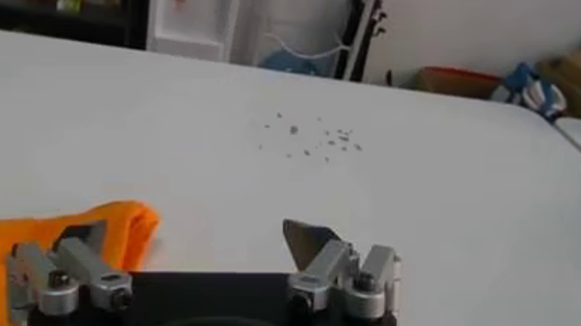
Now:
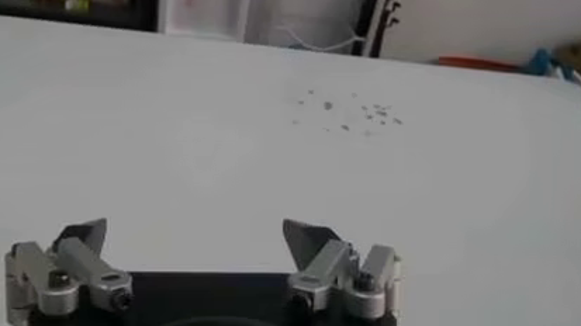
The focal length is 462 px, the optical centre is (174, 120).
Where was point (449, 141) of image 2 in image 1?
[406, 167]
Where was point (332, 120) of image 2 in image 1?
[297, 143]
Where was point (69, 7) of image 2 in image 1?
[61, 8]
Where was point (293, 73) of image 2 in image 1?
[266, 95]
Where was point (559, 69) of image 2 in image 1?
[538, 83]
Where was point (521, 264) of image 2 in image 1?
[454, 290]
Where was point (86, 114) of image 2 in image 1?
[65, 134]
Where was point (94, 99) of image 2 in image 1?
[74, 118]
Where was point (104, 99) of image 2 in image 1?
[83, 118]
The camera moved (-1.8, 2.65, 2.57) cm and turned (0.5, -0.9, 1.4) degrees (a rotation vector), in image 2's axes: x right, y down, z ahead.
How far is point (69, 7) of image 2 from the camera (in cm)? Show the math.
In image 1: (61, 8)
Lens distortion: small
Without the rotation = (61, 8) rotated by (-0.5, 0.9, -1.4) degrees = (66, 15)
Shift in y = 15 - 7 = 8 px, too small to triangulate
Estimated depth ~ 169.2 cm
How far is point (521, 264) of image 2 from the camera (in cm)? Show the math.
In image 1: (454, 290)
Lens distortion: small
Without the rotation = (454, 290) rotated by (-0.5, 0.9, -1.4) degrees = (469, 289)
Shift in x = 469 - 521 = -52 px
Pixels from centre = 469 - 174 = 295 px
Depth = (focal length * move right - pixels from centre * move ahead) / shift = (462 * (-1.8) - 295 * 2.57) / (-52) = (-831.6 - 758.15) / (-52) = -1589.75 / (-52) = 30.6 cm
